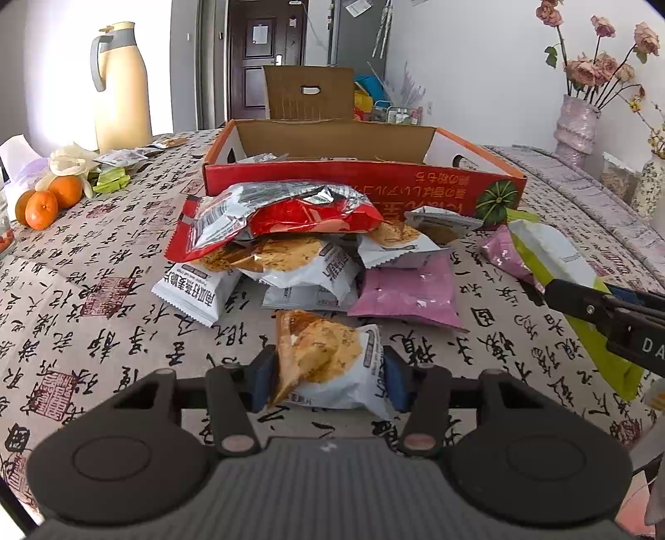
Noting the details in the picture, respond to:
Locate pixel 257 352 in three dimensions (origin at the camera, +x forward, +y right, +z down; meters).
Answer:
(0.175, -0.043, 0.044)

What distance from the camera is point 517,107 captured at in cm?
99.4

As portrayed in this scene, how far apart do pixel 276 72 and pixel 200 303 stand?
3.950 ft

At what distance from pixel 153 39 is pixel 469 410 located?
10.193 feet

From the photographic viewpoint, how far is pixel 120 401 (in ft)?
0.219

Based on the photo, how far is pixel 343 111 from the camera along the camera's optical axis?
120.6 cm

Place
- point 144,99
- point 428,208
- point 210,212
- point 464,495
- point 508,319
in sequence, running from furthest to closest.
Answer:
point 144,99, point 428,208, point 508,319, point 210,212, point 464,495

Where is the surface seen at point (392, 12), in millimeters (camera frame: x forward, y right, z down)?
(2171, 605, -2586)

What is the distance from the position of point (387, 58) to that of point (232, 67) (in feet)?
8.671

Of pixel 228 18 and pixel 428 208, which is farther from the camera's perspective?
pixel 228 18

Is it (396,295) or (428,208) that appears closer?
(396,295)

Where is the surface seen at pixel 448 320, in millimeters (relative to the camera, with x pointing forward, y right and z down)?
(182, 73, 27)

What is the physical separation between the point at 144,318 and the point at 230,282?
0.068 m

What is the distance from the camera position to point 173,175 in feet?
1.313

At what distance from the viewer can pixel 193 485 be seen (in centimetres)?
4.3

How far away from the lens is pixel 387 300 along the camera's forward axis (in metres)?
0.190

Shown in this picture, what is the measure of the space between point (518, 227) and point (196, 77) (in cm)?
373.0

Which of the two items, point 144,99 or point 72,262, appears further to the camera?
point 144,99

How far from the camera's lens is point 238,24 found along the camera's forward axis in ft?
10.985

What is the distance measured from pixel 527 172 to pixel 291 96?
0.934 metres

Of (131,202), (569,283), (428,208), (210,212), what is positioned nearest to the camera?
(569,283)

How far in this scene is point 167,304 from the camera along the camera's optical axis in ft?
0.653

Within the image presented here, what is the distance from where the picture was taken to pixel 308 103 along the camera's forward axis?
114.1cm
